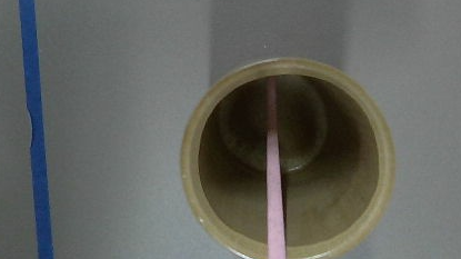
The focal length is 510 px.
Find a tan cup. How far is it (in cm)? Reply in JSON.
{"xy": [336, 136], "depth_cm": 28.1}
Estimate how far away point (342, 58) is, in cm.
31.7
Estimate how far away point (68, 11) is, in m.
0.323
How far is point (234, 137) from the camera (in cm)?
30.3
